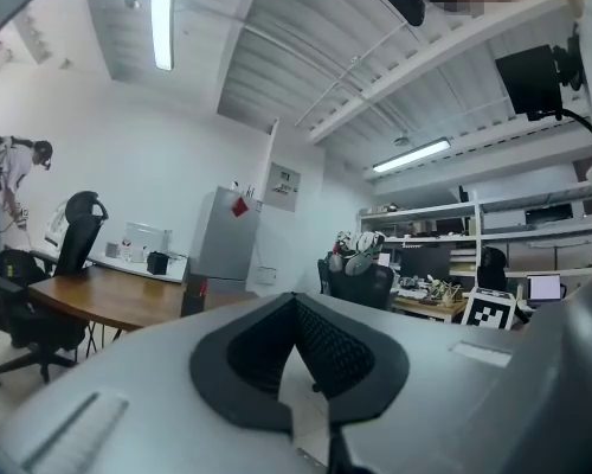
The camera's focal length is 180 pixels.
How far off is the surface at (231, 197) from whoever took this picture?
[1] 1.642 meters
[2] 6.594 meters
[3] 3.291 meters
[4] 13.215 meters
[1] 1.642 meters
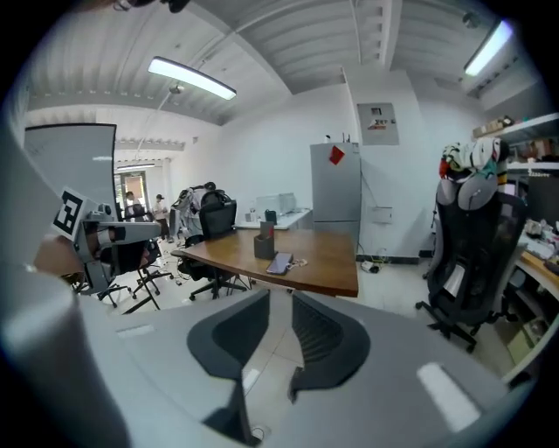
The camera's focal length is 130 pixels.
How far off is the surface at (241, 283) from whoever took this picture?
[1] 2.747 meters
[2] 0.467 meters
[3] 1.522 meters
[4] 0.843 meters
[3] 1.522 meters
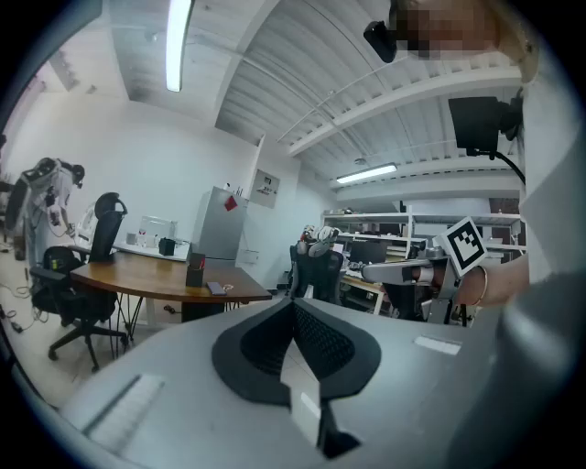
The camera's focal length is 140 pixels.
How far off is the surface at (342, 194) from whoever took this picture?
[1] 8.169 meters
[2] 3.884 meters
[2] 3.884 meters
